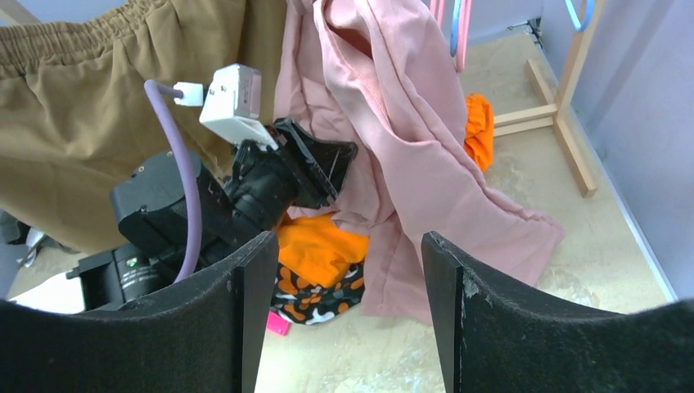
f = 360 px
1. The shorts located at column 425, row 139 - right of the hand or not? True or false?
True
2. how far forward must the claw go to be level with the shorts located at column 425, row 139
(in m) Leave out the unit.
0.073
